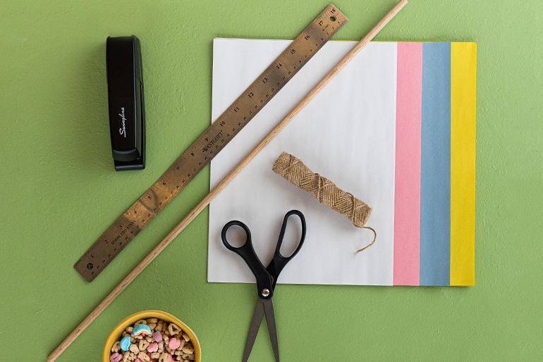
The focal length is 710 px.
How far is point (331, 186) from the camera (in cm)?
86.3
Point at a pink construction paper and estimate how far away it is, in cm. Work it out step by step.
Location: (407, 165)
Edge pixels: (405, 284), (410, 43)
Size in the image = √((410 - 405)² + (284 - 43)²) = 241 px
Real size ≈ 30.4 cm
Depth = focal length · real size / size in the image = 710 · 30.4 / 241 = 89.6 cm
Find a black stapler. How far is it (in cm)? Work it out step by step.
Location: (125, 101)
Edge pixels: (123, 36), (130, 169)
Size in the image = √((130 - 123)² + (169 - 36)²) = 133 px
Real size ≈ 15.9 cm
Depth = focal length · real size / size in the image = 710 · 15.9 / 133 = 84.9 cm
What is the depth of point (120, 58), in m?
0.847
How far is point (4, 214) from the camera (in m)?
0.888
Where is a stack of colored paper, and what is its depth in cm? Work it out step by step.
Location: (364, 157)
Edge pixels: (212, 161), (474, 163)
Size in the image = √((474 - 212)² + (163 - 161)²) = 262 px
Real size ≈ 33.0 cm
Depth = focal length · real size / size in the image = 710 · 33.0 / 262 = 89.4 cm
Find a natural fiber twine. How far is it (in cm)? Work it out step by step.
Location: (324, 191)
Edge pixels: (278, 158), (376, 233)
Size in the image = √((376 - 278)² + (233 - 158)²) = 123 px
Real size ≈ 15.1 cm
Depth = focal length · real size / size in the image = 710 · 15.1 / 123 = 87.2 cm
